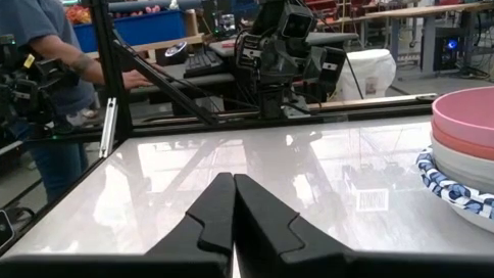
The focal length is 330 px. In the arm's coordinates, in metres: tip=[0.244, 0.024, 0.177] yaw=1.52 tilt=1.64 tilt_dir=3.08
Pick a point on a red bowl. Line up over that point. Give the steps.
Red bowl: pixel (489, 153)
Spot straight below the gripper: below the picture
Gap right in the picture: about 0.256 m
Gap up in the picture: about 0.197 m
Picture right, in the arm's axes = (cos(yaw), sin(yaw)) = (cos(1.52), sin(1.52)) = (0.051, 0.999)
Picture up, in the arm's axes = (-sin(yaw), cos(yaw)) = (-0.999, 0.051)
Move = gap right * picture right + gap up * picture up = 0.256 * (0.051, 0.999) + 0.197 * (-0.999, 0.051) = (-0.184, 0.266) m
Target = tip + move = (0.244, 0.024) + (-0.184, 0.266) = (0.060, 0.290) m
Length of the move = sqrt((-0.184)^2 + 0.266^2) = 0.323 m
Lined up before the move (within 0.02 m)? 0.323 >= 0.02, so no
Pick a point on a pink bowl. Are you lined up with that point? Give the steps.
Pink bowl: pixel (478, 113)
Spot straight below the gripper: below the picture
Gap right in the picture: about 0.322 m
Gap up in the picture: about 0.295 m
Picture right, in the arm's axes = (cos(yaw), sin(yaw)) = (cos(1.52), sin(1.52)) = (0.051, 0.999)
Picture up, in the arm's axes = (-sin(yaw), cos(yaw)) = (-0.999, 0.051)
Move = gap right * picture right + gap up * picture up = 0.322 * (0.051, 0.999) + 0.295 * (-0.999, 0.051) = (-0.278, 0.337) m
Target = tip + move = (0.244, 0.024) + (-0.278, 0.337) = (-0.034, 0.361) m
Length of the move = sqrt((-0.278)^2 + 0.337^2) = 0.437 m
Lined up (within 0.02 m)? 0.437 >= 0.02, so no
